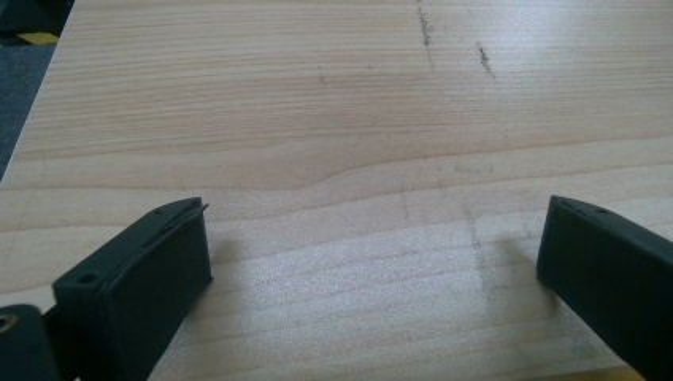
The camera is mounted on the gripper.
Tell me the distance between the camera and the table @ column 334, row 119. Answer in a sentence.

The table @ column 334, row 119 has a depth from the camera of 4.9 in.

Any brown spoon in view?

nope

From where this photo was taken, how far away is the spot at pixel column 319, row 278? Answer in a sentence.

The distance from the camera to the spot at pixel column 319, row 278 is 3.9 in.

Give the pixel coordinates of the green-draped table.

No green-draped table in view, so I can't say.

